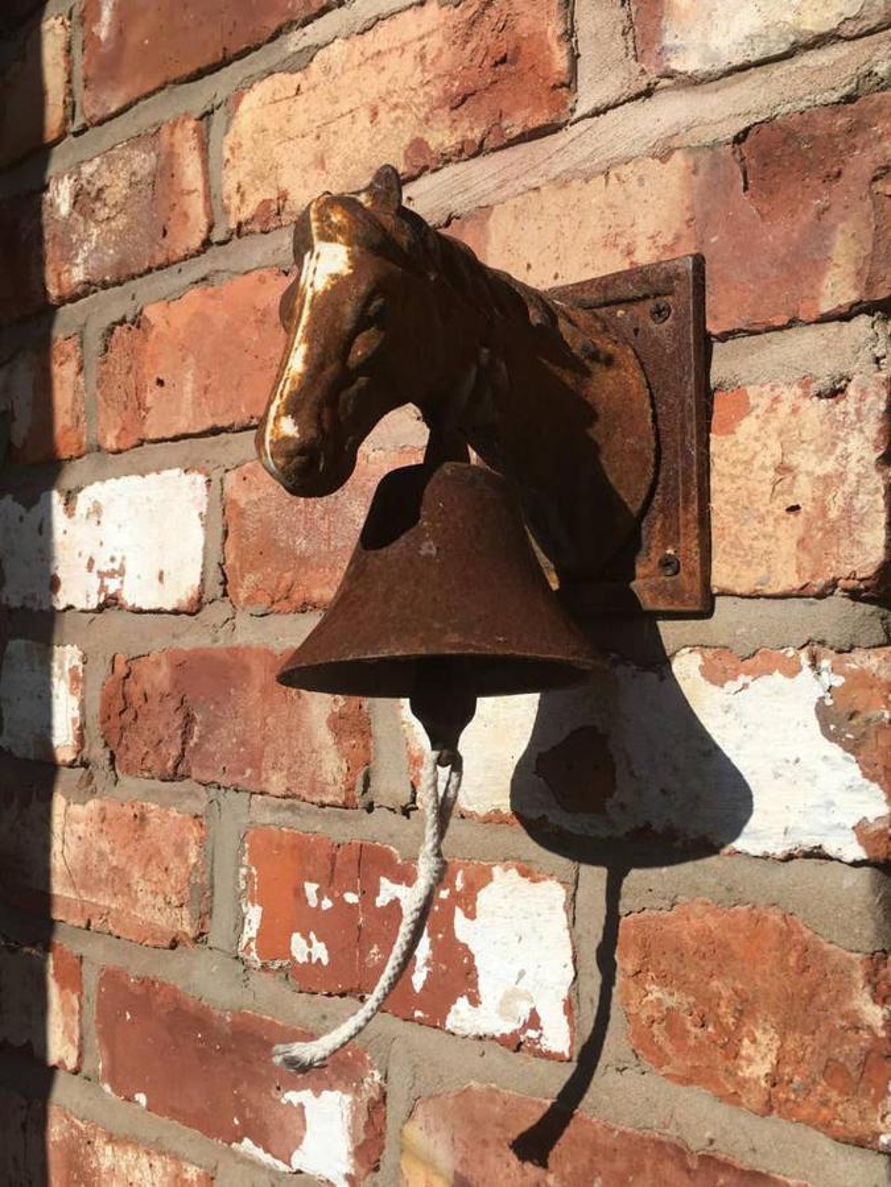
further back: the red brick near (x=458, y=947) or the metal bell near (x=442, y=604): red brick
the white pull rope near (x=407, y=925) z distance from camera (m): 0.722
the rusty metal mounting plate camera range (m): 0.765
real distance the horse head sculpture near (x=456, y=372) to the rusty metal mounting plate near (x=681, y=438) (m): 0.113
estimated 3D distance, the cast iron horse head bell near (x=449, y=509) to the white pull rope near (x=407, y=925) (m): 0.158
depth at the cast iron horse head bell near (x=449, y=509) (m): 0.706
